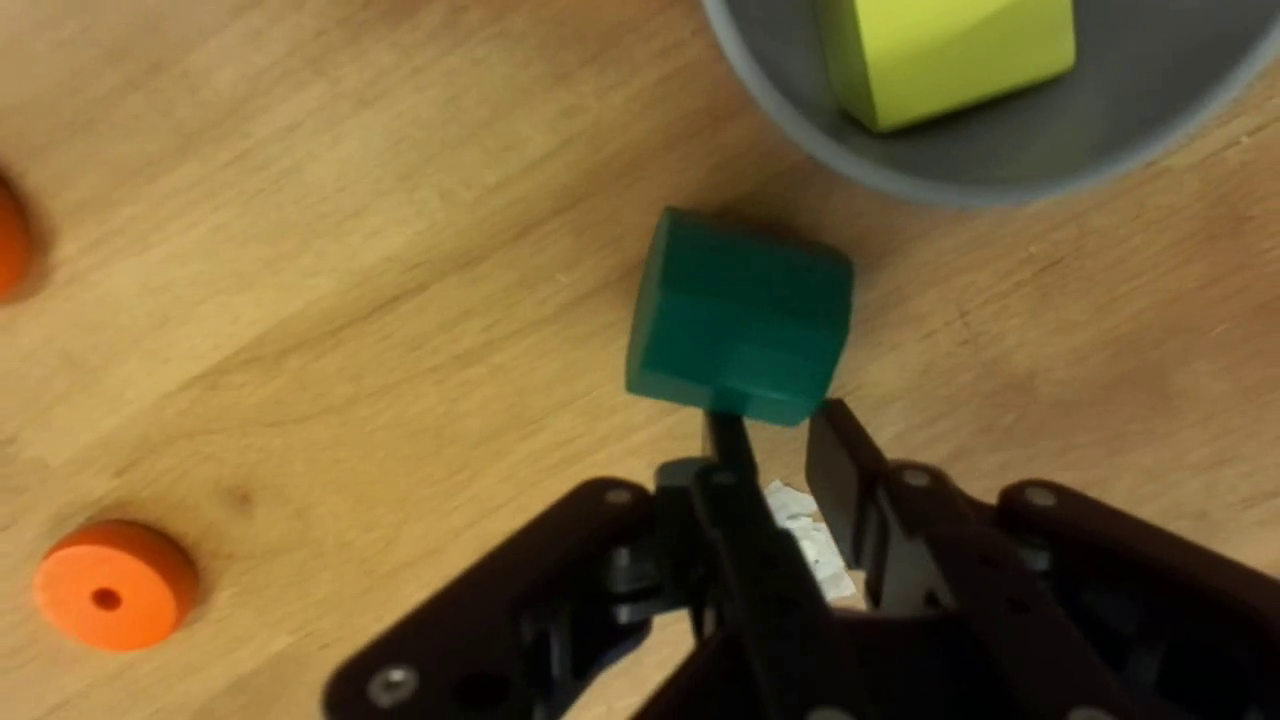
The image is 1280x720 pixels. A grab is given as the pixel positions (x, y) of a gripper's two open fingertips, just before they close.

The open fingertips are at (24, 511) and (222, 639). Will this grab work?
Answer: Yes

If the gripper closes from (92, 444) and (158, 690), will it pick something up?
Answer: Yes

